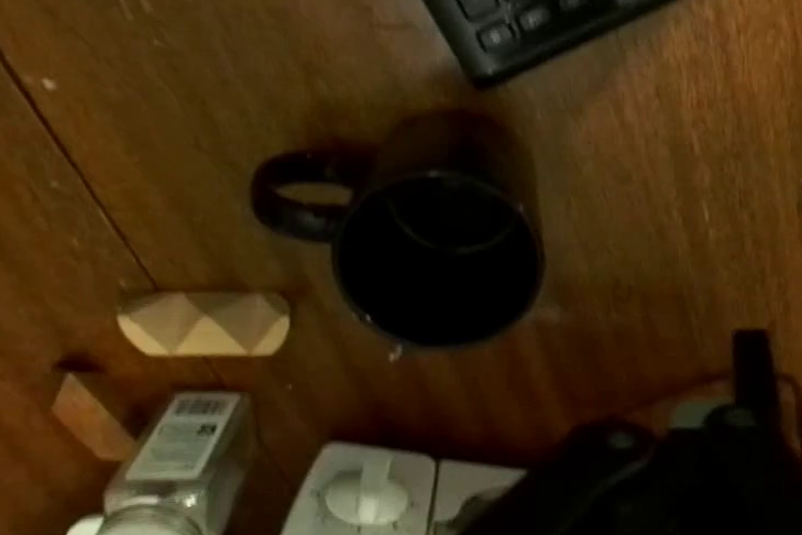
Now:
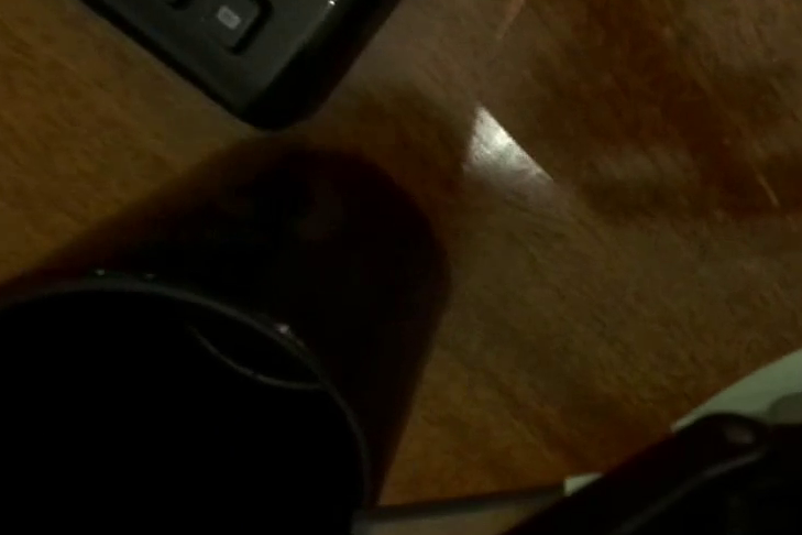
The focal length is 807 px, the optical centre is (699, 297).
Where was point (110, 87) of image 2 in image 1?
[392, 32]
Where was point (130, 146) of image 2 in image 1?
[385, 65]
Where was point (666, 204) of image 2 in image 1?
[651, 200]
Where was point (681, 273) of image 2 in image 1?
[643, 240]
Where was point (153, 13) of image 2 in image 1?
[457, 19]
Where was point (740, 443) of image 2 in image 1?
on the gripper
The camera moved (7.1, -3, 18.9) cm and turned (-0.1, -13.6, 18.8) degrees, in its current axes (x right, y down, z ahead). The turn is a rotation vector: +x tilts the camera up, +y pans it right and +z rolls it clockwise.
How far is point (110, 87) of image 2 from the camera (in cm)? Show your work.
Same point in image 1: (392, 32)
Lens distortion: small
Corrected for the turn = (392, 32) rotated by (0.1, 13.6, -18.8) degrees = (530, 124)
Shift in x = 530 − 110 = 420 px
Pixels from centre = 530 − 699 = -169 px
Depth = (focal length × move right − pixels from centre × move ahead) / shift = (807 × 7.1 − (-169) × 18.9) / 420 = (5729.7 − (-3194.1)) / 420 = 8923.8 / 420 = 21.2 cm
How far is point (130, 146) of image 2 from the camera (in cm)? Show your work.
Same point in image 1: (385, 65)
Lens distortion: small
Corrected for the turn = (385, 65) rotated by (0.1, 13.6, -18.8) degrees = (534, 155)
Shift in x = 534 − 130 = 404 px
Pixels from centre = 534 − 699 = -165 px
Depth = (focal length × move right − pixels from centre × move ahead) / shift = (807 × 7.1 − (-165) × 18.9) / 404 = (5729.7 − (-3118.5)) / 404 = 8848.2 / 404 = 21.9 cm
